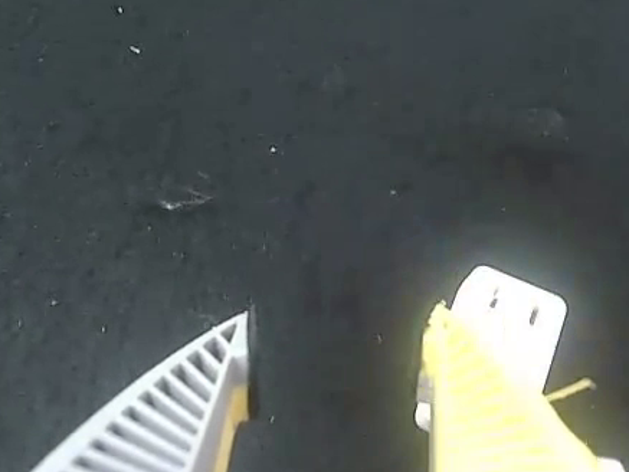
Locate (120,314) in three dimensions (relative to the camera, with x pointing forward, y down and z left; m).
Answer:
(0.200, 0.024, 0.059)

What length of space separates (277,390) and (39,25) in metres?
0.167

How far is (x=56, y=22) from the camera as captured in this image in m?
0.252

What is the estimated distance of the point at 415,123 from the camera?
0.769 feet

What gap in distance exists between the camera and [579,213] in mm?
218

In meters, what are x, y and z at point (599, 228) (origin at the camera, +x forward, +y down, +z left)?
(0.216, -0.003, -0.095)

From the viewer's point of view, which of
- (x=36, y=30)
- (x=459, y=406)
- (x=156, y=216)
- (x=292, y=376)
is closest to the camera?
(x=459, y=406)

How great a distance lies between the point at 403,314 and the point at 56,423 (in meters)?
0.105

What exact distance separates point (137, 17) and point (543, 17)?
6.21 inches

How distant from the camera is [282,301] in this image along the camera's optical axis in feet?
0.666

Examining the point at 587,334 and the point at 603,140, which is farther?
the point at 603,140

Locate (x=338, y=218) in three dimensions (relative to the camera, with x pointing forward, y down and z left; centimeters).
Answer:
(21.6, -0.6, -0.8)

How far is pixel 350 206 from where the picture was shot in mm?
218

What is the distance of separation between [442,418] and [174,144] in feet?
0.535

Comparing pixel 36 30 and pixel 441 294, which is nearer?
pixel 441 294

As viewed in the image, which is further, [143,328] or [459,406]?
[143,328]

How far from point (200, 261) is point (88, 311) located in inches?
1.44

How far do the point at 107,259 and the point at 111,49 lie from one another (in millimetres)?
87

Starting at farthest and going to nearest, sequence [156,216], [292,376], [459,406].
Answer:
[156,216] → [292,376] → [459,406]

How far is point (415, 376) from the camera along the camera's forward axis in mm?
192

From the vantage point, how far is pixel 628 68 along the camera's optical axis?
24.7 cm

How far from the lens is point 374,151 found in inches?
8.99

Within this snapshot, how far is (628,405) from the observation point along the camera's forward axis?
19.0cm
